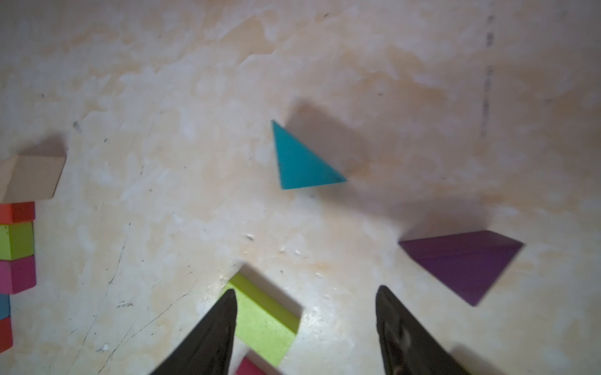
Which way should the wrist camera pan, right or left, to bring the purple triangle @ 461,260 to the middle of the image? right
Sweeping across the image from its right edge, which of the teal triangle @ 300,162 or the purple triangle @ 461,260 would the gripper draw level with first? the purple triangle
